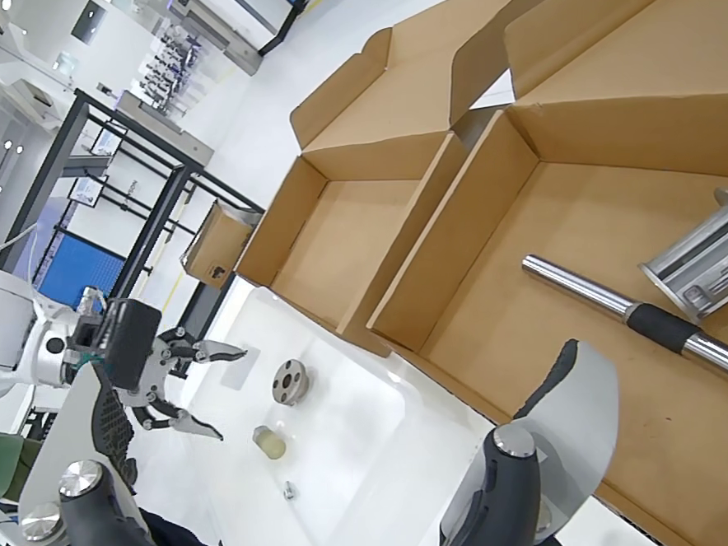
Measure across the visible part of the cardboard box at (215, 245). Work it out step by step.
Actual size: about 29.2 cm
Edge pixels: (198, 279), (236, 209)
Size in the image = sqrt((236 - 198)^2 + (279 - 209)^2) = 80 px
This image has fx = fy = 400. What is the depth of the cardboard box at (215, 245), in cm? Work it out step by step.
Distance from the camera = focal length * actual size / size in the image = 400 * 29.2 / 80 = 146.0 cm
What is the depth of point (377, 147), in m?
0.451
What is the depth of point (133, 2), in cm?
416.1
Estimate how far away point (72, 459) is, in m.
0.087
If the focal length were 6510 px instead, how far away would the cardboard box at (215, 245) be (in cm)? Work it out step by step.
Distance from the camera = focal length * actual size / size in the image = 6510 * 29.2 / 80 = 2376.2 cm
